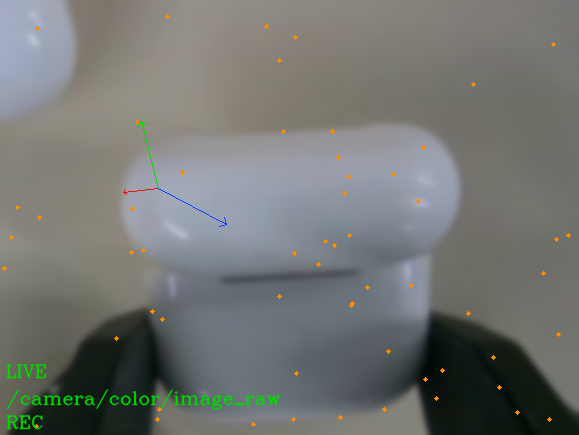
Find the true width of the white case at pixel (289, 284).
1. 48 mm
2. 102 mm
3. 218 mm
1.
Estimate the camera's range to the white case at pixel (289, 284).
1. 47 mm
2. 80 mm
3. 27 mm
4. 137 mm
2.
